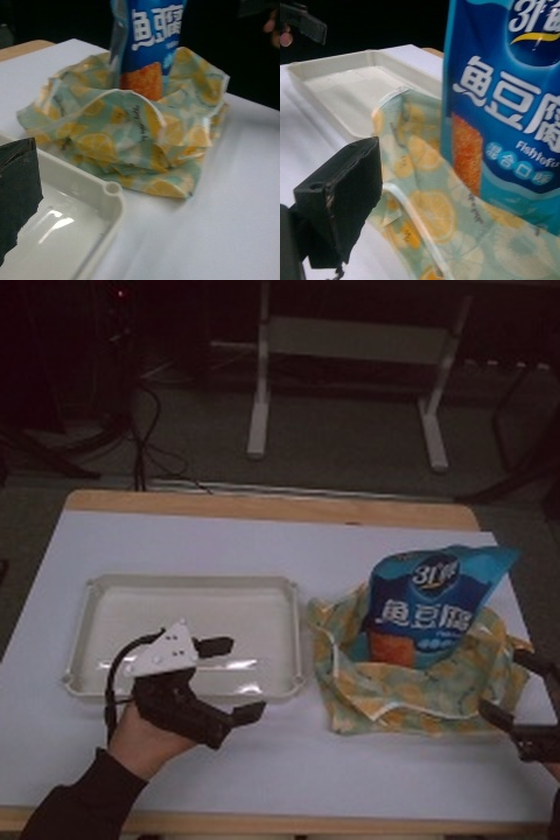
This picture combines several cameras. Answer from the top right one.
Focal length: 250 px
Checking: how far is the white tray at (349,82) from the crumpled lemon-print cloth bag at (454,222)? No need to be exact. Tell me briefly. Close to 17 inches.
Tell me how far into the scene point (502,156) sits, measured from the camera. No need to be exact. Answer in a sentence. It's about 8 inches away.
What's the distance to the white tray at (349,82) from the camera position? No need to be exact. Tell me briefly. 22 inches, roughly.
Would you say point (303,176) lies more than 5 inches from where the camera is? Reply YES or NO. YES.
How far from point (414,163) is point (303,176)? No need to be exact. Tell me briefly. About 6 inches apart.
what depth is the crumpled lemon-print cloth bag at (454,222) at
No need to be exact. Tell me briefly. Approximately 8 inches.
How far into the scene is point (482,92), counting from the camera? No need to be exact. Tell me briefly. Depth: 8 inches.
